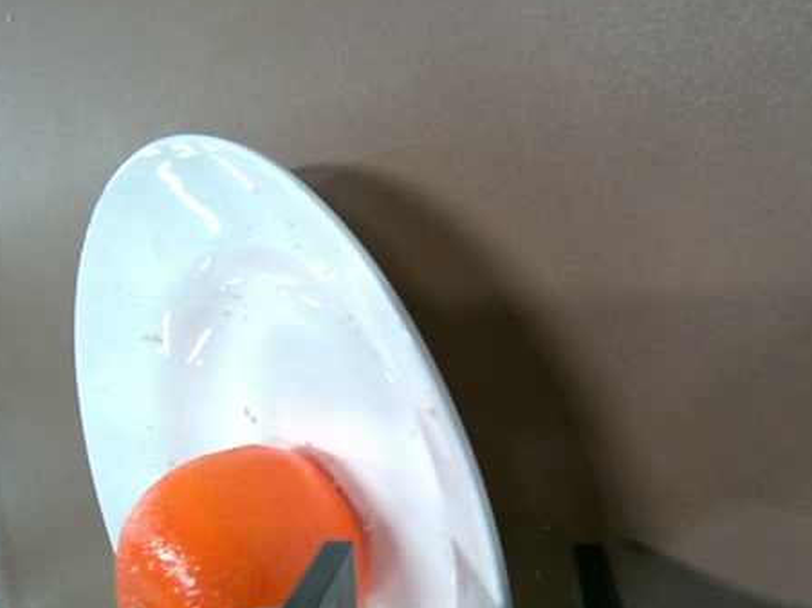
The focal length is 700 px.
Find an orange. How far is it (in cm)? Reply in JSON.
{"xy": [221, 540], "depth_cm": 18.8}
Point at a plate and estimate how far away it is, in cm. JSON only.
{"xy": [237, 316], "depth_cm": 23.1}
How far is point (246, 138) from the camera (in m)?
0.230
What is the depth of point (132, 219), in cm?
22.3
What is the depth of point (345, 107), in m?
0.195
